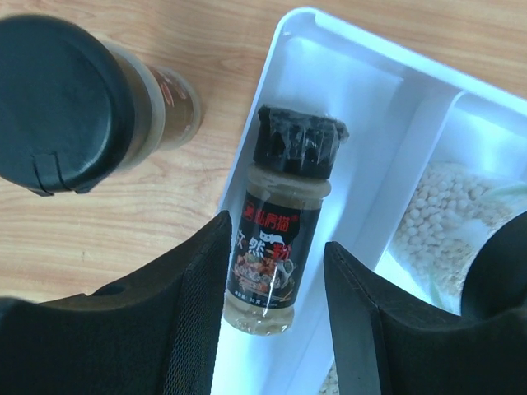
[request] depth of the black-lidded jar at column 300, row 137
(in centimetres) Digits only.
[reply] 14.6
[request] What's the end-to-end length of the black-lidded jar at column 300, row 137, in centimetres? Digits only.
[reply] 9.8
[request] What's the range from the camera to the white tray at column 422, row 114, in centimetres? Digits only.
[reply] 17.3
